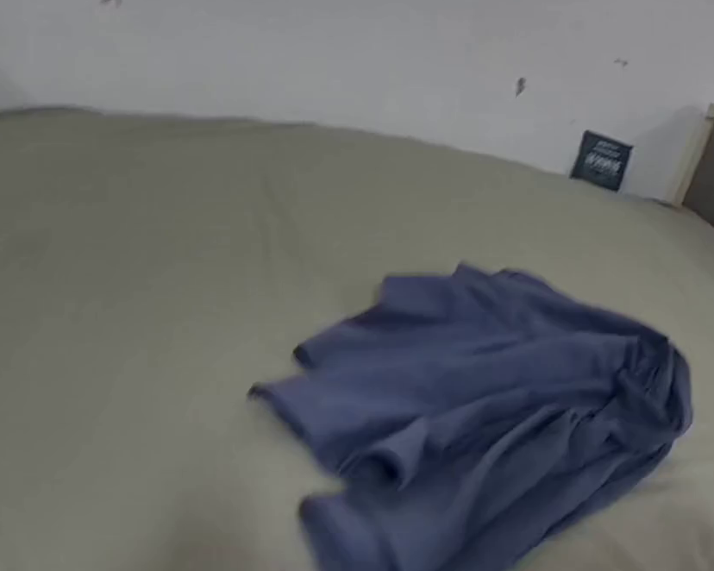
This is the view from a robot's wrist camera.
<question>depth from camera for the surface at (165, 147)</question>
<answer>Roughly 677 mm.</answer>
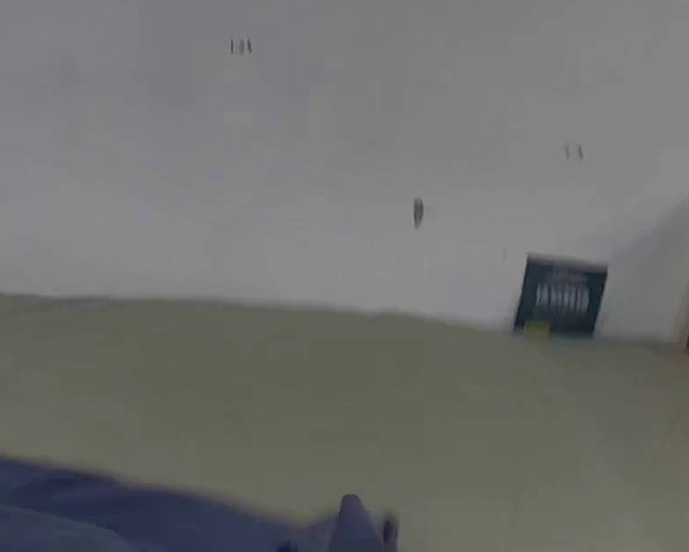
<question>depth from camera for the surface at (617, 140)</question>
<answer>Roughly 857 mm.</answer>
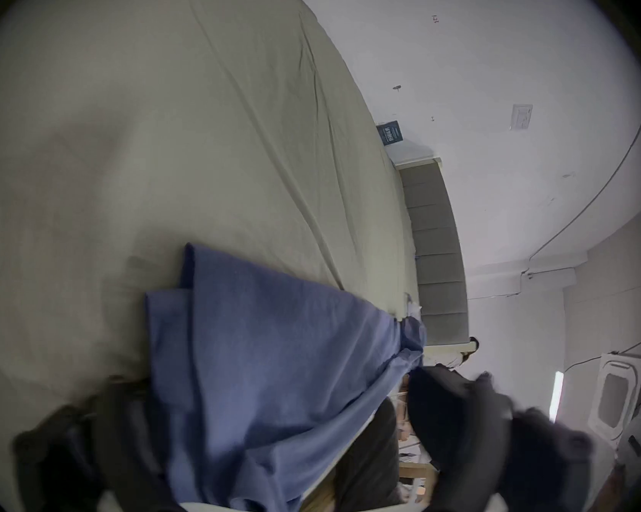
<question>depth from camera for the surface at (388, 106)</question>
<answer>Roughly 971 mm.</answer>
